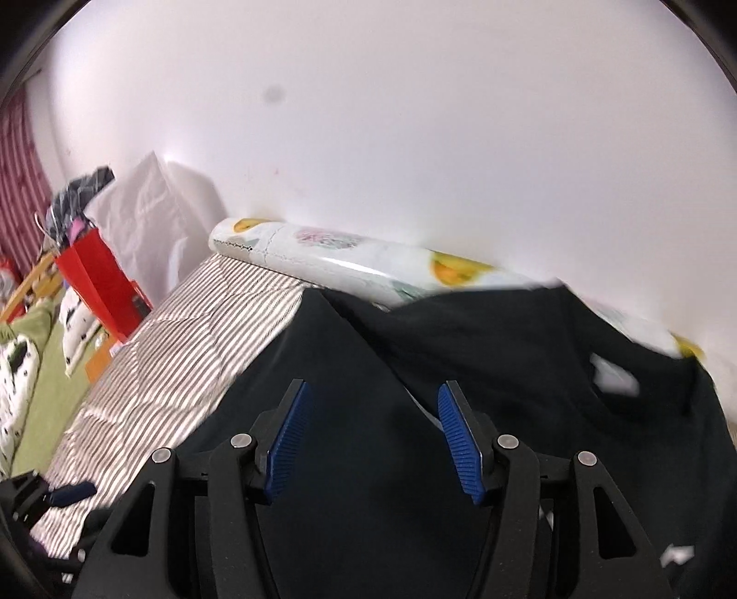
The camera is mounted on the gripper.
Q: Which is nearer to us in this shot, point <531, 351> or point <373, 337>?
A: point <531, 351>
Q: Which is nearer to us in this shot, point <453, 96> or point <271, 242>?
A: point <453, 96>
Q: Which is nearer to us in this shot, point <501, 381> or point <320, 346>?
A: point <501, 381>
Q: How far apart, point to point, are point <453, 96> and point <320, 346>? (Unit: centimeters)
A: 21.4 centimetres
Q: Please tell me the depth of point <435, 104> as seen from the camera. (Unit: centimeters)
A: 17.2 centimetres
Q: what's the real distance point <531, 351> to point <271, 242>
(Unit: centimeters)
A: 27.1 centimetres
